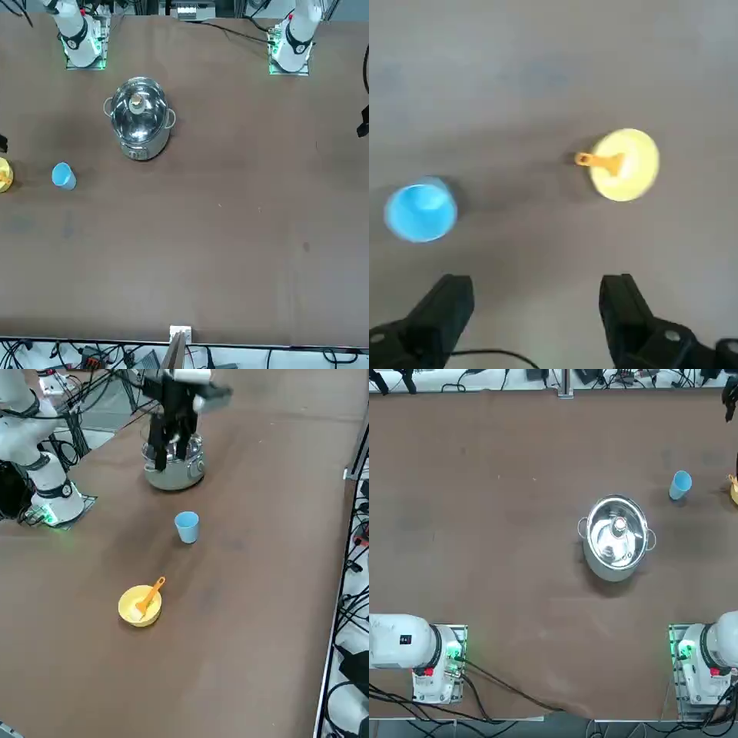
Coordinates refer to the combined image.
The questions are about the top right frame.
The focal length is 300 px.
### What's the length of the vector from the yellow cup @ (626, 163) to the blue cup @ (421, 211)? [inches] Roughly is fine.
About 14 in.

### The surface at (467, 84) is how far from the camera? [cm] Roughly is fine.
Somewhere near 42 cm.

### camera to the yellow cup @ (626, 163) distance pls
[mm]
Roughly 526 mm from the viewpoint.

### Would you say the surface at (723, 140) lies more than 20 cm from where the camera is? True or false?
true

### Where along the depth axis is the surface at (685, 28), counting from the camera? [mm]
Approximately 493 mm.

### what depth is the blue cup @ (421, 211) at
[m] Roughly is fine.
It's 0.44 m away.

